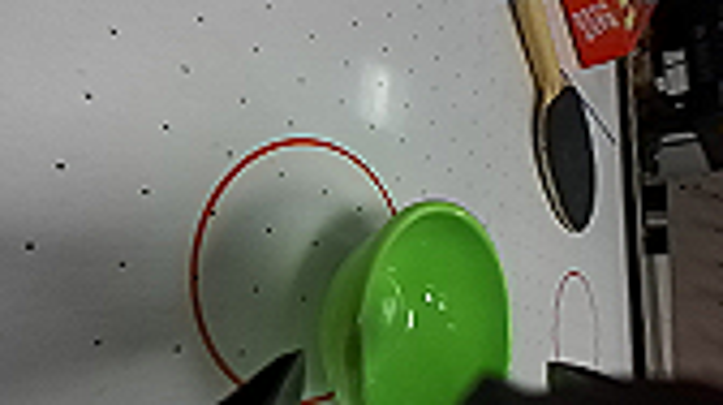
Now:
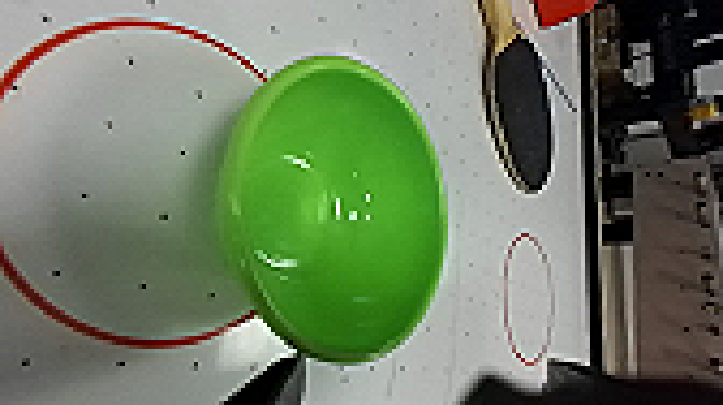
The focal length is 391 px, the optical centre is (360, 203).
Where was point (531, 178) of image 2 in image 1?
[577, 220]
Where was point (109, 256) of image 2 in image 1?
[272, 337]
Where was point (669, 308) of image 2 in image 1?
[707, 324]
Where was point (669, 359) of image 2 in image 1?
[708, 378]
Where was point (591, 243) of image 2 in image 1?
[633, 273]
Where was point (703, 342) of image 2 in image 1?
out of view
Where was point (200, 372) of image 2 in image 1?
out of view
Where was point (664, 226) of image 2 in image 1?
[702, 240]
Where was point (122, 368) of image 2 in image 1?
out of view
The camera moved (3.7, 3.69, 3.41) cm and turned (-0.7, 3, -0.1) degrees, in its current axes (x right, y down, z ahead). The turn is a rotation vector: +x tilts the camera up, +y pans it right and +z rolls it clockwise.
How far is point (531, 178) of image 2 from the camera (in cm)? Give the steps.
Match in image 1: (577, 220)
Lens distortion: small
With the camera's turn undone = (577, 220) rotated by (0.7, -3, 0.1) degrees = (551, 215)
Disparity in y = 215 - 178 = 37 px
Pixels from centre = 215 - 203 = 12 px
Depth = (focal length * move down - pixels from centre * move ahead) / disparity = (391 * 3.69 - 12 * 3.41) / 37 = (1442.79 - 40.92) / 37 = 1401.87 / 37 = 37.9 cm
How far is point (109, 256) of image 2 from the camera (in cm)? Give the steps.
Match in image 1: (272, 337)
Lens distortion: small
With the camera's turn undone = (272, 337) rotated by (0.7, -3, 0.1) degrees = (250, 333)
Disparity in x = 250 - 109 = 141 px
Pixels from centre = 250 - 360 = -110 px
Depth = (focal length * move right - pixels from centre * move ahead) / disparity = (391 * 3.7 - (-110) * 3.41) / 141 = (1446.7 - (-375.1)) / 141 = 1821.8 / 141 = 12.9 cm
